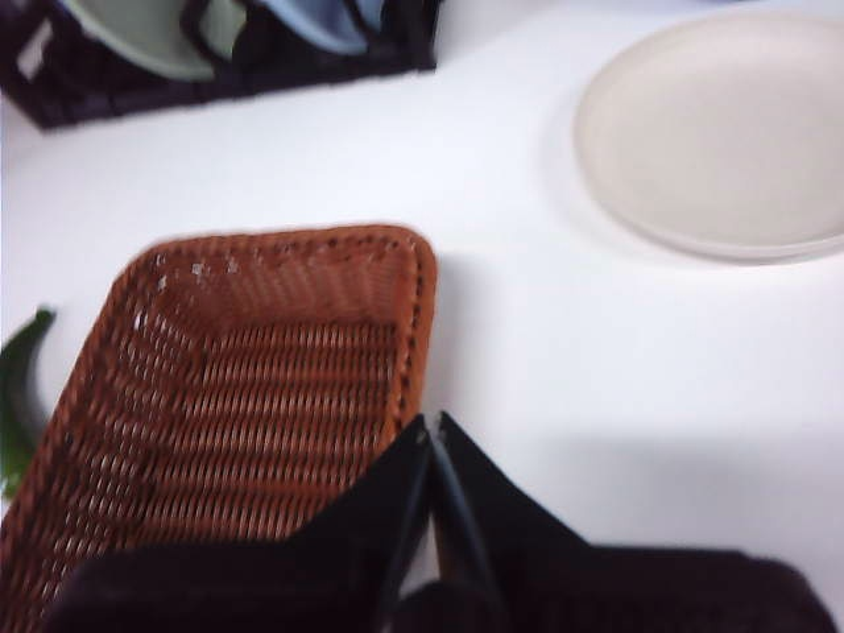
Would you say the basket at 251,365 is to the right of my fingertips? Yes or no?
=> no
The dark green cucumber stays where it is. Does the basket at 251,365 need to be moved left or right to reach it?
=> left
